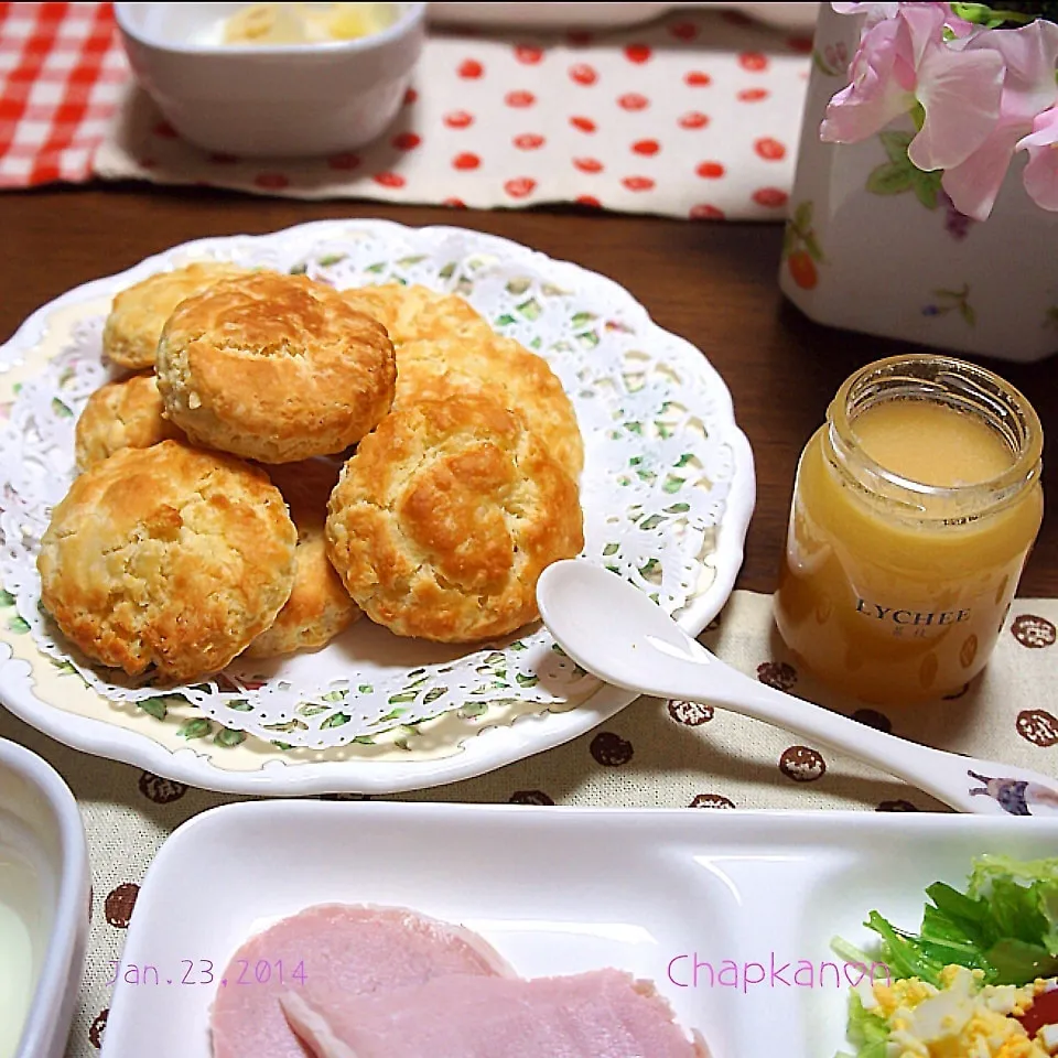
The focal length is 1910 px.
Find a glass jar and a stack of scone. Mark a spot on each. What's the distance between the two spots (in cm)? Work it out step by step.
Glass jar: at (910, 529), depth ≈ 43.4 cm
Stack of scone: at (276, 484), depth ≈ 47.8 cm
Gap in the image plane ≈ 15.0 cm
Depth gap = 47.8 − 43.4 = 4.4 cm
Distance = √(gap in the image plane² + depth gap²) = √(15.0² + 4.4²) = 15.6 cm
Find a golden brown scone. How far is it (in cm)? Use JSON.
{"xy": [168, 560], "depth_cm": 44.1}
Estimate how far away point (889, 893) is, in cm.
41.0
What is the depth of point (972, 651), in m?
0.456
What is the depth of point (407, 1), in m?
0.635
